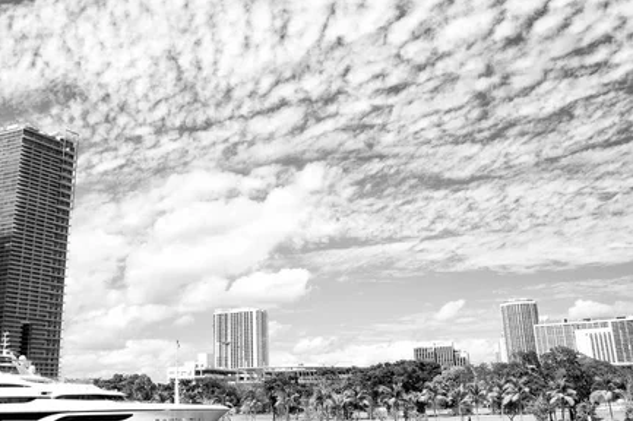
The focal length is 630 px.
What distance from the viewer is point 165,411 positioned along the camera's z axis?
69695 mm

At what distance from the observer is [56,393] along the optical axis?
70350 mm

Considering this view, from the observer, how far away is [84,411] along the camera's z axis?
6834cm

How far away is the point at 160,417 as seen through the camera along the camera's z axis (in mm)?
69280

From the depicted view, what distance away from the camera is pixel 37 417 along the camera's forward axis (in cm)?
6972
